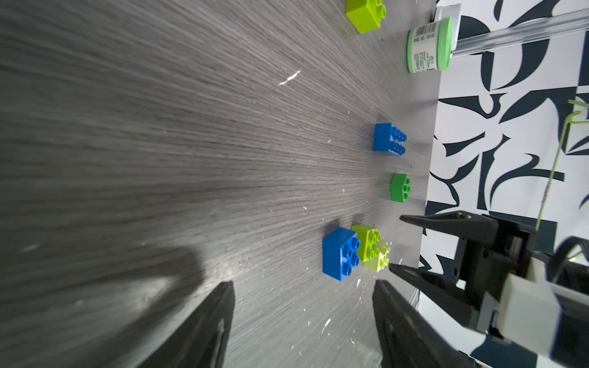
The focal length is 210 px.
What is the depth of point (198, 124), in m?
0.090
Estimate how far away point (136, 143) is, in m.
0.074
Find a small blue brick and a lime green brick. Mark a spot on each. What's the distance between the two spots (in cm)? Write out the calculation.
Small blue brick: pixel (342, 243), depth ≈ 17.4 cm
Lime green brick: pixel (365, 12), depth ≈ 16.9 cm
Gap in the image plane ≈ 18.0 cm
Depth gap = 17.4 - 16.9 = 0.5 cm
Distance = √(gap in the image plane² + depth gap²) = √(18.0² + 0.5²) = 18.0 cm
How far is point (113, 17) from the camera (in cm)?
6.6
